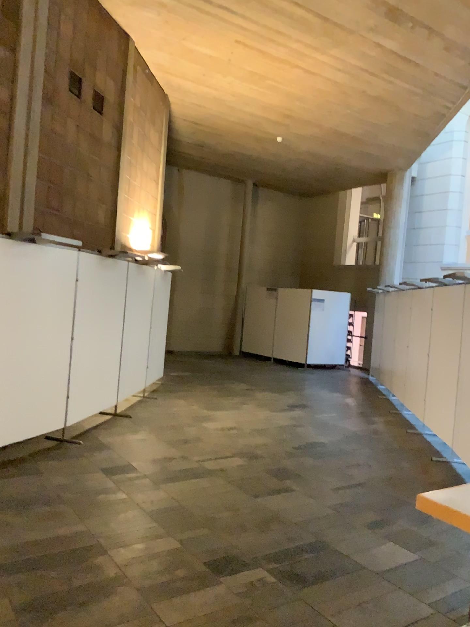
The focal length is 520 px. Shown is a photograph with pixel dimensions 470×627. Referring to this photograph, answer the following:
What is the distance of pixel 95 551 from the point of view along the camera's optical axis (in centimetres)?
307

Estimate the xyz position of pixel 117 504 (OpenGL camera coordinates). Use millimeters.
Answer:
(-833, -1414, -3719)

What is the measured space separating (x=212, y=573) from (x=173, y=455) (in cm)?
195

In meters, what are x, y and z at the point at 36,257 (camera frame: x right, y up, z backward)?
(-1.82, 0.46, -4.80)

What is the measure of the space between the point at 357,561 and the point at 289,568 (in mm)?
461

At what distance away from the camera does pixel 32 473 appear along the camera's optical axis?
4168 millimetres

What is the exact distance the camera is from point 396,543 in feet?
11.4

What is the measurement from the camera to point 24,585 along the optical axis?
2688 mm

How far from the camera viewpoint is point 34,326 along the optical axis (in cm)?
477

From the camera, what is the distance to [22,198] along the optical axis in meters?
4.86

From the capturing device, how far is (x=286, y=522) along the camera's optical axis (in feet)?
12.1

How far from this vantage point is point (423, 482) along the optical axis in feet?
15.3

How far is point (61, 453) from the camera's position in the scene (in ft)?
15.3

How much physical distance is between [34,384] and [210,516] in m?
2.16

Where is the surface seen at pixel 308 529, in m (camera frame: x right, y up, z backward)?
(0.51, -1.54, -3.60)
